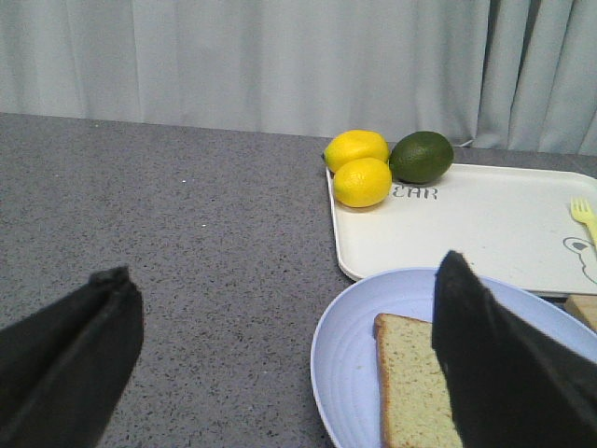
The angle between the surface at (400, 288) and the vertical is 41 degrees.
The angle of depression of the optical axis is 33 degrees.
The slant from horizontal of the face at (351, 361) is 13 degrees.
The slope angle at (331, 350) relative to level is 49 degrees.
